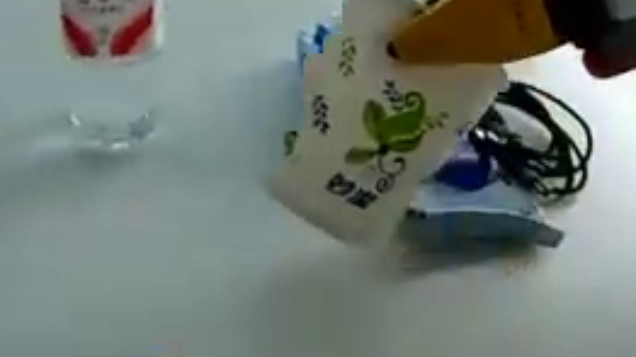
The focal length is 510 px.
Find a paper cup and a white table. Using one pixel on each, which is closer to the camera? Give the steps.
Paper cup: at (377, 134), depth ≈ 16.8 cm
White table: at (13, 292), depth ≈ 19.5 cm
Compare the depths: 16.8 < 19.5
Answer: paper cup
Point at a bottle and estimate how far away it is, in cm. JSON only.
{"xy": [112, 1], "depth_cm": 21.0}
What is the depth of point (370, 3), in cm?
16.0
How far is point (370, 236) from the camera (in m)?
0.18
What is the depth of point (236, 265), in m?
0.24
